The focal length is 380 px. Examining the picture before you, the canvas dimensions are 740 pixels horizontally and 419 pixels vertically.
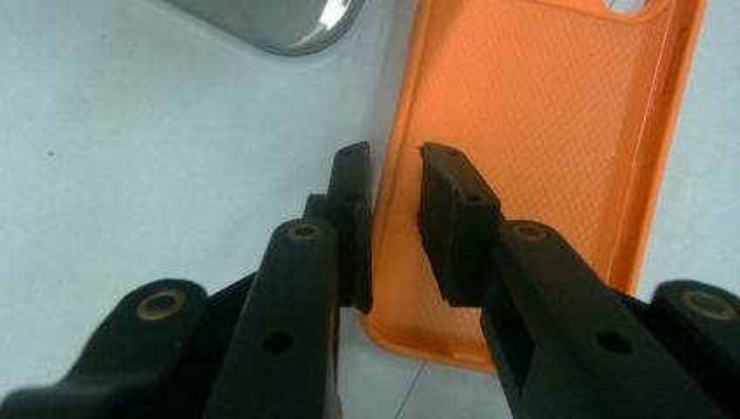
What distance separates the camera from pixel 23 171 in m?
0.107

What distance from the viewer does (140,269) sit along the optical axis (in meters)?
0.108

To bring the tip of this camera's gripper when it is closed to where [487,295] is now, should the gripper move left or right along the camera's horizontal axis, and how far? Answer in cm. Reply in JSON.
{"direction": "right", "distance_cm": 2.0}

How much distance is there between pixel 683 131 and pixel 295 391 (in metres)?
0.135

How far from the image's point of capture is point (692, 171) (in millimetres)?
115

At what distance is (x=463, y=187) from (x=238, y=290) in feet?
0.158

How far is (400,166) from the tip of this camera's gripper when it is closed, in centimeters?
0.9

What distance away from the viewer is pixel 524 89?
0.111 meters

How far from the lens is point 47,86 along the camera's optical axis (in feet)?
0.352

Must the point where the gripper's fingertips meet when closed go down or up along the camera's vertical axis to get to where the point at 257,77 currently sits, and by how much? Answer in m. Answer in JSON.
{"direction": "up", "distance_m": 0.034}

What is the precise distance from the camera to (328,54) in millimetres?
110

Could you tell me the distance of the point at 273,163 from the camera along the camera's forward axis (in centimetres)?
11.0

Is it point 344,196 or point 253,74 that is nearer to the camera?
point 344,196

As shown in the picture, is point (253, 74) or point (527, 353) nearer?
point (527, 353)

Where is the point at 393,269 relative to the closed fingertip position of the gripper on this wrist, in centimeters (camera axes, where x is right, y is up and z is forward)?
(0.2, -2.2, 0.2)

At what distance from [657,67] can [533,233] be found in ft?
0.260

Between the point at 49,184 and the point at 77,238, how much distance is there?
0.057 feet

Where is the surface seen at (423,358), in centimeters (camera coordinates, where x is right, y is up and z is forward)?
(1.4, -4.1, 10.3)

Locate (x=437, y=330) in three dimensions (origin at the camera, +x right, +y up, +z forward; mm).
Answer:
(20, -35, 110)

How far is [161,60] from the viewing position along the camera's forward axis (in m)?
0.109

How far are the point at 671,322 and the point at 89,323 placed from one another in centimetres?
13.7

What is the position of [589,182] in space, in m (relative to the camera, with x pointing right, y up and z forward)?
(0.065, 0.008, 0.112)

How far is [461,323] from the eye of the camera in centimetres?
11.0

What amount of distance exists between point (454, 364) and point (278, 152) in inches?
3.04

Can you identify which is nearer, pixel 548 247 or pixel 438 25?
pixel 548 247
